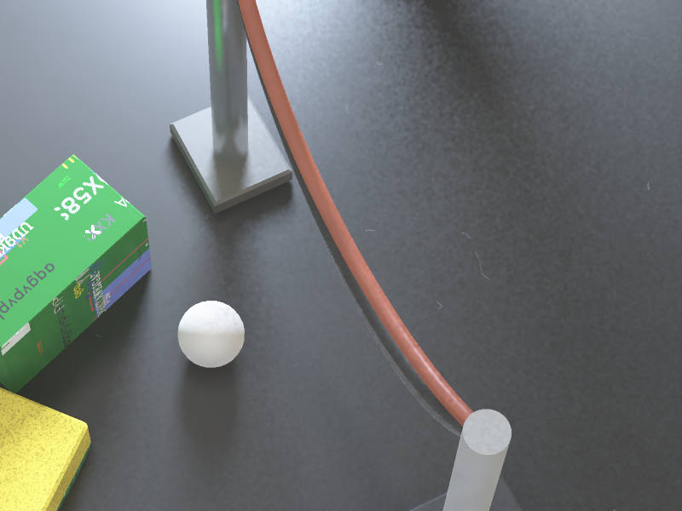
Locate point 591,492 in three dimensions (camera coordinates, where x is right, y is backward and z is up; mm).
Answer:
(158, -1329, -150)

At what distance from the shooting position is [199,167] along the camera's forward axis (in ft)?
4.601

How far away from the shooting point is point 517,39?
4.826 feet

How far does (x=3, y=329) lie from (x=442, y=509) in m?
0.292

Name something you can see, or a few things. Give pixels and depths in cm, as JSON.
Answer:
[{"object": "ball", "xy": [210, 334], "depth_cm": 132.2}]

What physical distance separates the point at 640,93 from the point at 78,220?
0.408m

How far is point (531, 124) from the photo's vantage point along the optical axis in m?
1.442

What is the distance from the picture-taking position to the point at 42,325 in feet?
4.273

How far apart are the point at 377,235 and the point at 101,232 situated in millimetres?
197

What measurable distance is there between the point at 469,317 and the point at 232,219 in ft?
0.563

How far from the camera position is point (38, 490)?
1.280 meters

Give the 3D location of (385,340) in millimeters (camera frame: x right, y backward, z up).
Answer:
(26, -1219, -49)

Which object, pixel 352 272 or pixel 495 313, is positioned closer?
pixel 352 272

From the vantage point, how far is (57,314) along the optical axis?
4.298ft

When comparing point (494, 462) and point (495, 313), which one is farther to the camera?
point (495, 313)

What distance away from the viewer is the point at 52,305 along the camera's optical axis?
1293 mm

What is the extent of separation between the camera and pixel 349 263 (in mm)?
1219

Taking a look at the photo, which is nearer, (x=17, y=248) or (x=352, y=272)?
(x=352, y=272)
